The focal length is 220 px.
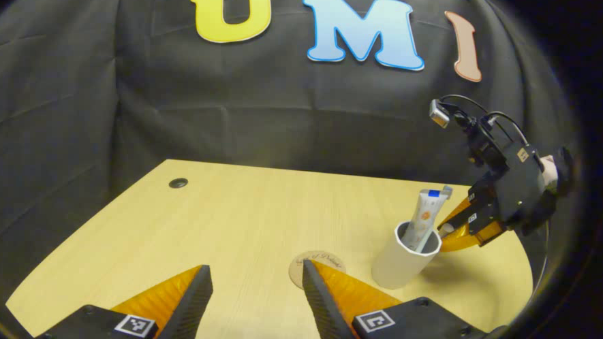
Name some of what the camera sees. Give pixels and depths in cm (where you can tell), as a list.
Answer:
- toothpaste (425, 212): 27.3 cm
- counter (227, 224): 45.5 cm
- white cup (405, 259): 27.3 cm
- round coaster (298, 272)

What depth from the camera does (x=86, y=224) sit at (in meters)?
0.33

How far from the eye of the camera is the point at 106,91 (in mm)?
622

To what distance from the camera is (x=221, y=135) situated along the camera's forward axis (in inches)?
30.05

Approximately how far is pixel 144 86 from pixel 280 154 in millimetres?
673

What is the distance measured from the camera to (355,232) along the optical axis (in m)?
0.47

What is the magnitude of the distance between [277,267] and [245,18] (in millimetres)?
863

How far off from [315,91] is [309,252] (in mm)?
566

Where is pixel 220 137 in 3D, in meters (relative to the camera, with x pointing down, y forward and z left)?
(-0.137, 0.766, 0.299)

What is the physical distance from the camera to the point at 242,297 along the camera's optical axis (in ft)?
0.94

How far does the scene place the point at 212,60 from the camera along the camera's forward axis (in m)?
0.65

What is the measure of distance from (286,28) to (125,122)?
0.83 m

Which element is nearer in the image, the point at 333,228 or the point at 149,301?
the point at 149,301

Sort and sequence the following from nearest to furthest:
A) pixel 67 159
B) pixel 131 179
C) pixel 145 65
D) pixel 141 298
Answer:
1. pixel 141 298
2. pixel 67 159
3. pixel 145 65
4. pixel 131 179

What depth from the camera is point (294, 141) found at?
76.5 centimetres

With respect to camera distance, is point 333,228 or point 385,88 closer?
point 333,228

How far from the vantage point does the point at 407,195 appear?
64.7cm

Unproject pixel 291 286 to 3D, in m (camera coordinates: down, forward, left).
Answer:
(0.224, 0.321, 0.007)
